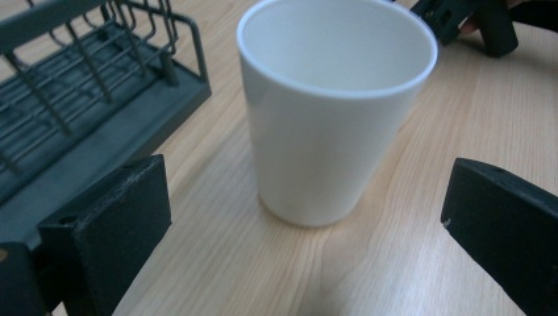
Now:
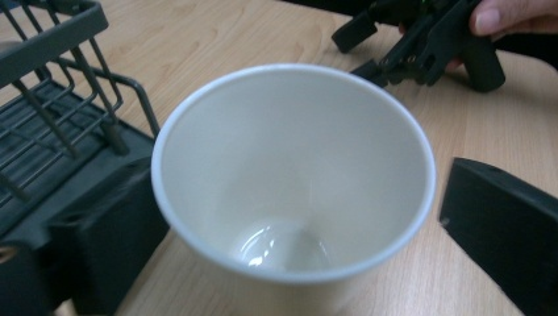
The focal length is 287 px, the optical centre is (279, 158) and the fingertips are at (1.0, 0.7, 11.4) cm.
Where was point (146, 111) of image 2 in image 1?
[197, 49]
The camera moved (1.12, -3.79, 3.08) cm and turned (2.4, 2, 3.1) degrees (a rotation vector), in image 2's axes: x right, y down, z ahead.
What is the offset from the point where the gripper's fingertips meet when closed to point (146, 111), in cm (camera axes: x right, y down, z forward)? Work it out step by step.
In image 1: (197, 49)
Lens distortion: small
Corrected for the turn = (197, 49) rotated by (-2.4, -2, -3.1) degrees = (182, 66)
Parallax in y = 66 - 111 = -45 px
Pixels from centre = 66 - 158 = -92 px
Depth = (focal length × move down - pixels from centre × move ahead) / parallax = (287 × (-3.79) - (-92) × 3.08) / (-45) = (-1087.73 - (-283.36)) / (-45) = -804.37 / (-45) = 17.9 cm
Right of the camera = (x - centre x) × depth / focal length = (146 - 279) × 17.9 / 287 = -8.3 cm
Down from the camera = (y - centre y) × depth / focal length = (111 - 158) × 17.9 / 287 = -2.9 cm
Offset = (right, down, depth) - fingertips = (-8.3, -2.9, 17.9) - (1.0, 0.7, 11.4) = (-9.3, -3.6, 6.5) cm
Between the fingers? no
